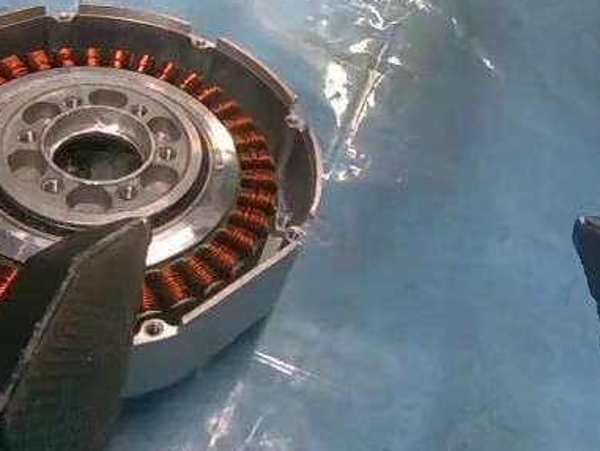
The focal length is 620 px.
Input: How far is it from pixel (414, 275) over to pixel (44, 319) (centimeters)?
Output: 13.4 centimeters
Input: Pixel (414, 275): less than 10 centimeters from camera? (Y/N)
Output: N
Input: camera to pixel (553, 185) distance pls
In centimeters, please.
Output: 23.0 centimeters
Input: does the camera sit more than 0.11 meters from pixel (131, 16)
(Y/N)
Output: Y
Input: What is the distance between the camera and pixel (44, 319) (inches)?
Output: 2.7 inches
